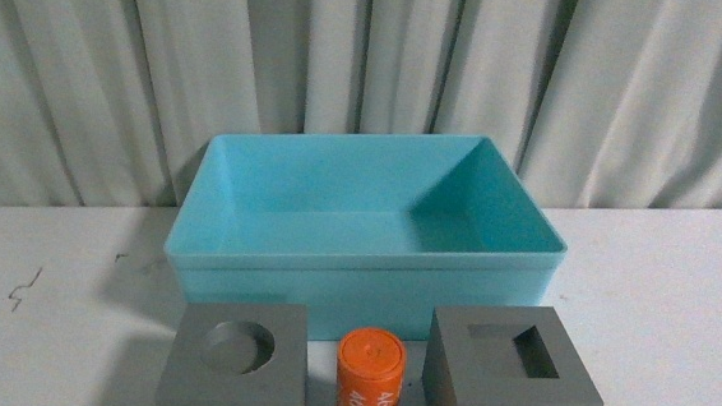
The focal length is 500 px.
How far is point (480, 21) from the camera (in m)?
0.493
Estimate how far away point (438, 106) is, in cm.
56.9
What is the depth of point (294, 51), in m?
0.548
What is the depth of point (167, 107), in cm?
54.7
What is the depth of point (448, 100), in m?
0.560
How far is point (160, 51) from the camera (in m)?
0.504
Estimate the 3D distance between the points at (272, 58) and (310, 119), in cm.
8.2
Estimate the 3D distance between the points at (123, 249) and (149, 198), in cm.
9.8
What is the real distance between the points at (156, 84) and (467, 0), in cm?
33.3
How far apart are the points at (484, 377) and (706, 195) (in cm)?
51.7
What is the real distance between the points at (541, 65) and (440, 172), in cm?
15.4
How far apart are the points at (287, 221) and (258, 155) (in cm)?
10.0
